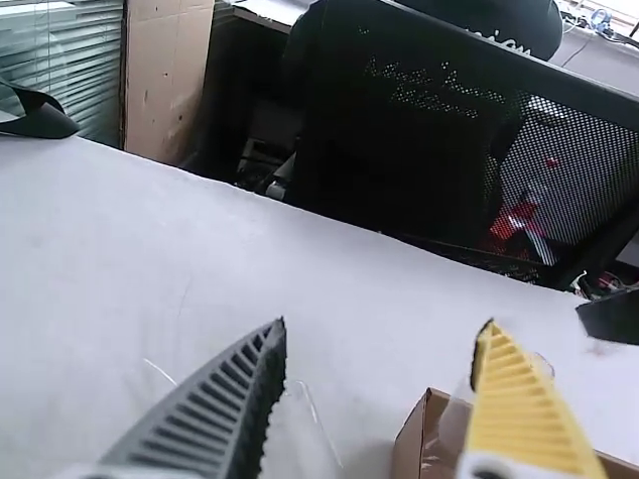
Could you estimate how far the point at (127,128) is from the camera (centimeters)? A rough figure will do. 133 centimeters, roughly.
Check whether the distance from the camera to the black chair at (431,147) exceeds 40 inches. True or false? False
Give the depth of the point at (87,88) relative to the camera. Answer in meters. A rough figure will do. The camera is 1.09 meters from the point at (87,88).
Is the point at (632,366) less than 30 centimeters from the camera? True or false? False
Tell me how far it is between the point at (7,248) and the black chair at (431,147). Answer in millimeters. I get 494 millimeters.
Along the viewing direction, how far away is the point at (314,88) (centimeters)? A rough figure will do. Somewhere near 60 centimeters.
